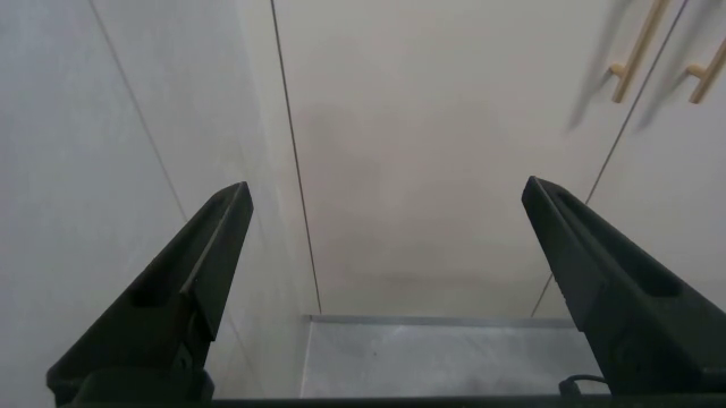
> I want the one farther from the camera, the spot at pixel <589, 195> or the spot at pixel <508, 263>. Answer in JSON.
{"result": "spot at pixel <508, 263>"}
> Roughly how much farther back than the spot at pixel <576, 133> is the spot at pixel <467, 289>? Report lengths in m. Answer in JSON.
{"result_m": 0.196}
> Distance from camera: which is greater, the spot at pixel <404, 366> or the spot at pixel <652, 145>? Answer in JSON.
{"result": "spot at pixel <404, 366>"}
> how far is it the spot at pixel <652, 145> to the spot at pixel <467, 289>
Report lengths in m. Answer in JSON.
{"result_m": 0.331}
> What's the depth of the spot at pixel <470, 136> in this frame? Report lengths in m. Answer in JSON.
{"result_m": 0.429}
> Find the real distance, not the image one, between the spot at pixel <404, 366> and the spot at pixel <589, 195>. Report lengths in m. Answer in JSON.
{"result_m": 0.483}
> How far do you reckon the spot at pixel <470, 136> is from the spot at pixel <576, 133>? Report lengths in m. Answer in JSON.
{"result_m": 0.126}
